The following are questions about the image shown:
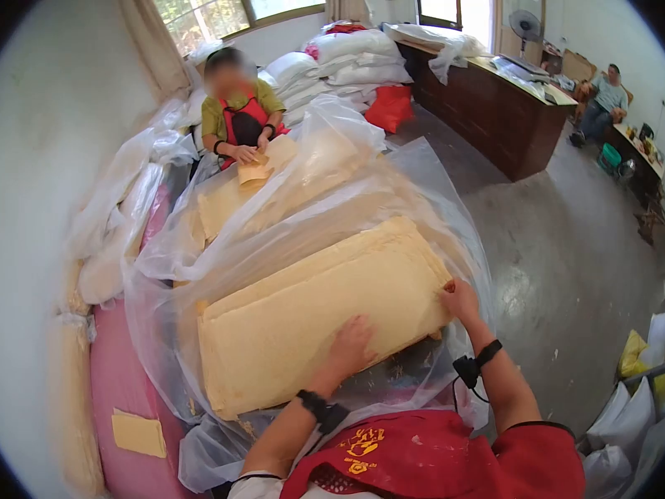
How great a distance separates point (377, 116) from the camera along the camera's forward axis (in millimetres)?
1763

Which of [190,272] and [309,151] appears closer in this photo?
[190,272]

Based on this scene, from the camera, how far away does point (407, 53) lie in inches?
65.68

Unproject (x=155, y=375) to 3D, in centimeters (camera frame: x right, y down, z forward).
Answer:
(-53.2, 37.7, 55.8)

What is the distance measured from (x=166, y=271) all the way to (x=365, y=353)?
65.8cm

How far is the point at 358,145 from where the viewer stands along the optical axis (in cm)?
93.3

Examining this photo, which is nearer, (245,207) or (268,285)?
(268,285)

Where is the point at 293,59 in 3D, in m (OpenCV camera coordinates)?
(-0.319, -1.547, 1.624)

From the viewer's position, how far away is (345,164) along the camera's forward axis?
3.096ft

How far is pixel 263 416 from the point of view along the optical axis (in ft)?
1.796

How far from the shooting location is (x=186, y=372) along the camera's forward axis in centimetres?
62.9

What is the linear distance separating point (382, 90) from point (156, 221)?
213.8 cm

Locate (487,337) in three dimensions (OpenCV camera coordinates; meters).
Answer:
(0.307, 0.174, 0.415)

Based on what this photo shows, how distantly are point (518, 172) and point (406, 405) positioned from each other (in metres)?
1.790

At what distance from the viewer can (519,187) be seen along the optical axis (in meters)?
1.416

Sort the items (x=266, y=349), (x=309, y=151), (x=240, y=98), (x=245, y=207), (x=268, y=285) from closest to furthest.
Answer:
(x=266, y=349)
(x=268, y=285)
(x=245, y=207)
(x=309, y=151)
(x=240, y=98)

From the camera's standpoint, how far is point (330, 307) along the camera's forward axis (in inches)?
25.03

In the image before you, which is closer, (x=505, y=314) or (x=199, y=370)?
(x=199, y=370)

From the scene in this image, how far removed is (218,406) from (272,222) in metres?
0.632

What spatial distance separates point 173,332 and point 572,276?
78.16 inches

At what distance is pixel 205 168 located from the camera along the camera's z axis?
1249mm

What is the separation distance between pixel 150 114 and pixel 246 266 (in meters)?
1.889

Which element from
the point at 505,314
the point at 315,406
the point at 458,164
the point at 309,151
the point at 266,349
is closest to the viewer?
the point at 315,406
